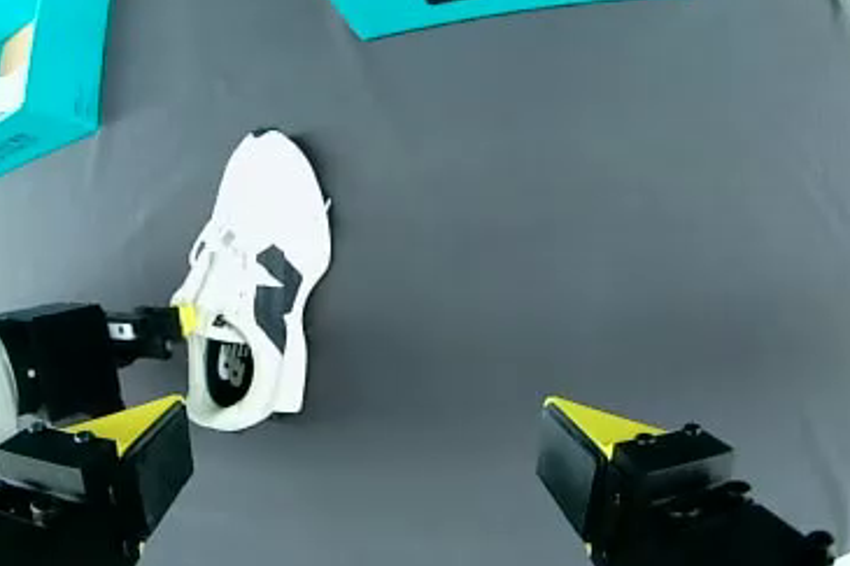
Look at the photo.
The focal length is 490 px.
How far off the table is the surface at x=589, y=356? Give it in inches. 0.0in
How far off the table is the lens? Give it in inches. 17.6in
